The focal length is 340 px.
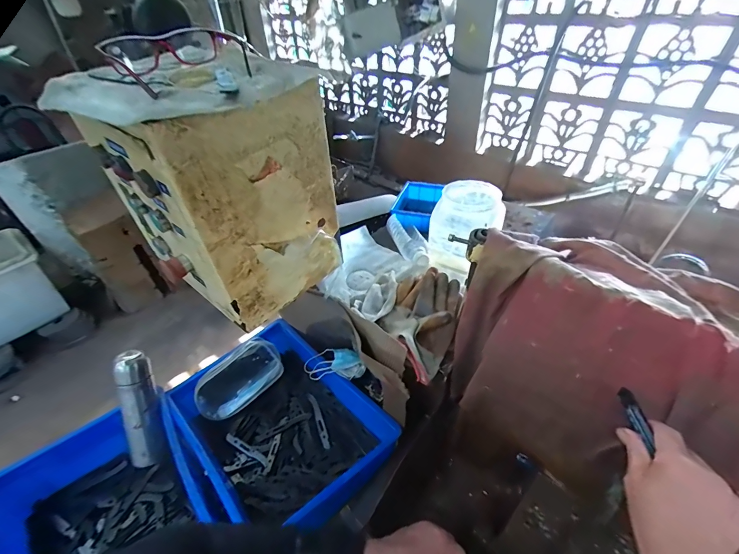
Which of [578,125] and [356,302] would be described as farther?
[578,125]

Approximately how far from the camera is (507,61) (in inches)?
79.84

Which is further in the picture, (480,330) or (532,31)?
(532,31)

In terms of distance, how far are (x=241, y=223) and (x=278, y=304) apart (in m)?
0.148

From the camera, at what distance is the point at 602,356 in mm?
406

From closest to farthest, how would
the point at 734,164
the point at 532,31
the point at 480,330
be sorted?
the point at 480,330 < the point at 734,164 < the point at 532,31

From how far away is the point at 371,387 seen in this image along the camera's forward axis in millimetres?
775

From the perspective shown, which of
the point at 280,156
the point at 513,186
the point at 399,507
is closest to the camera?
the point at 280,156

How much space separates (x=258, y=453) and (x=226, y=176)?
23.24 inches

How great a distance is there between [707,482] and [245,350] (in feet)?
2.438

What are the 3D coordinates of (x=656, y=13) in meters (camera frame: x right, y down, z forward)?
(1.307, -1.201, 1.548)

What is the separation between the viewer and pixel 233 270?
41.5cm

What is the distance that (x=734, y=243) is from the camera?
139.2 centimetres

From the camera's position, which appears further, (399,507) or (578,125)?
(578,125)

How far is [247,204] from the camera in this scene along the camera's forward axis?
394 millimetres

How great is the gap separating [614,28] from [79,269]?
304.4cm

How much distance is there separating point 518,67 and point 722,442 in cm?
225.1

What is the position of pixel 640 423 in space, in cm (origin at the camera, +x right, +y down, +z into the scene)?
(27.2, 14.7, 34.2)

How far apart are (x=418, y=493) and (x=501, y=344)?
1.082ft

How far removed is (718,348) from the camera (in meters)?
0.357

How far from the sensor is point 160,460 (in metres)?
0.696

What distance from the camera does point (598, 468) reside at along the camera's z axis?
404 mm

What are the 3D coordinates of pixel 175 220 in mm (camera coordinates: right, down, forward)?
(-228, -67, 400)
